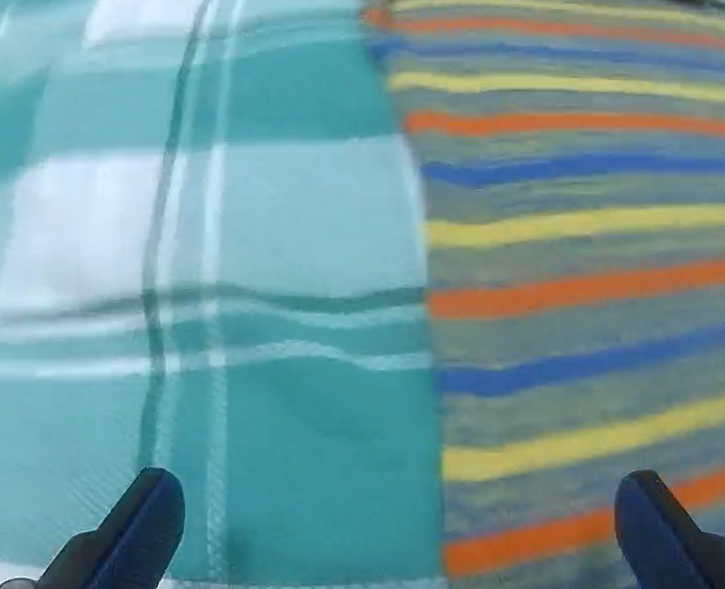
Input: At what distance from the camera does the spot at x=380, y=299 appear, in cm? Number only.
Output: 17.8
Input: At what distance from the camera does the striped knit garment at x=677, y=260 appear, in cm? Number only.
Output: 18.0
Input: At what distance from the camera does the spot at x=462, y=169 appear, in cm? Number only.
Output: 20.0
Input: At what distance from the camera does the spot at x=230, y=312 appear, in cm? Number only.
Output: 17.6
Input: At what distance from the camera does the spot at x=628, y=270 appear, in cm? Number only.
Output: 17.8
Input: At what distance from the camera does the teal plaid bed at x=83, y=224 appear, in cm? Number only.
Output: 19.7
